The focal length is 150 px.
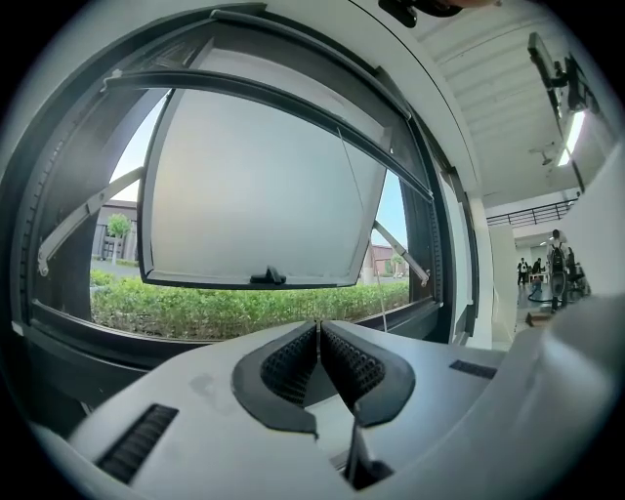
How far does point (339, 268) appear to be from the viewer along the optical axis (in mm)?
619

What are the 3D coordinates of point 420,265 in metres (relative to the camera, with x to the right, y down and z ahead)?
(0.347, 0.055, 0.429)

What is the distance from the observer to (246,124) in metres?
0.328

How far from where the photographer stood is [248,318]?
0.963 metres

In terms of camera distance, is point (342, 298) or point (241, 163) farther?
point (342, 298)

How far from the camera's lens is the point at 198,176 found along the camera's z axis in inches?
12.35

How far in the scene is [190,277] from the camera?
1.187 ft

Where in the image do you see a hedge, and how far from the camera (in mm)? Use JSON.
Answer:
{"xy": [235, 307], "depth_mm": 976}

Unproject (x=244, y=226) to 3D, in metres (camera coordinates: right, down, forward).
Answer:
(-0.212, -0.068, 0.411)

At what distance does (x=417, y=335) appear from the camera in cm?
28.0

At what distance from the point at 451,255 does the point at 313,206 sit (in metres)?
0.473

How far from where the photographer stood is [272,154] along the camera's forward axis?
392mm

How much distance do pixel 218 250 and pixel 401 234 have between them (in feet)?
2.073

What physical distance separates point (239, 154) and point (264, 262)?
1.098ft

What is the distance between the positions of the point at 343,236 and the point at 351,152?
34.0 cm

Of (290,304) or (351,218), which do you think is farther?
(290,304)

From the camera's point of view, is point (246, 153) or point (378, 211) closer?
point (246, 153)

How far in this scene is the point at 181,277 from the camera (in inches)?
13.63
